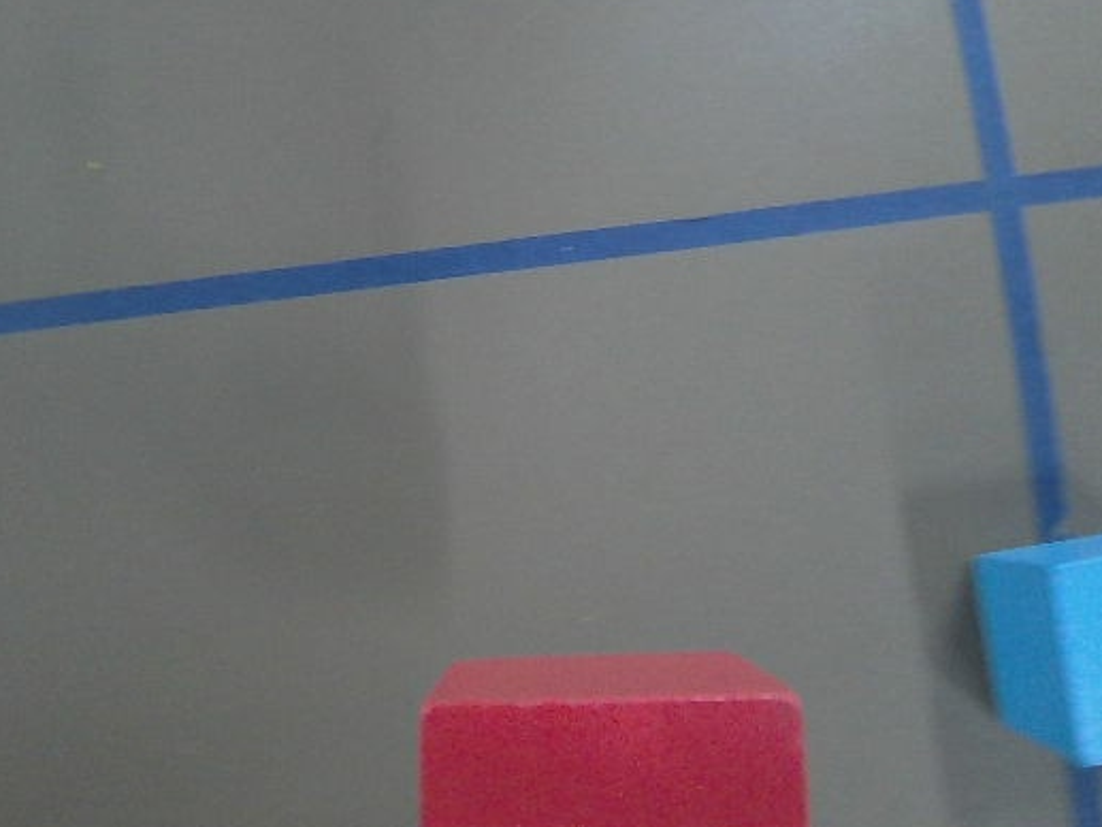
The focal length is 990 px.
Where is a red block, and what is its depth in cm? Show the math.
Position in the image: (649, 753)
Endpoints: (423, 755), (802, 755)
Apparent span = 802 − 423 = 379 px
Physical span ≈ 5.3 cm
Depth = focal length × physical span / apparent span = 990 × 5.3 / 379 = 13.8 cm
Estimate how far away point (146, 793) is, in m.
0.294
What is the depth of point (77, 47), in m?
0.324
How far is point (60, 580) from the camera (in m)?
0.302
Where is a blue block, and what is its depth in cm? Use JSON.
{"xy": [1098, 623], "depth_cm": 24.9}
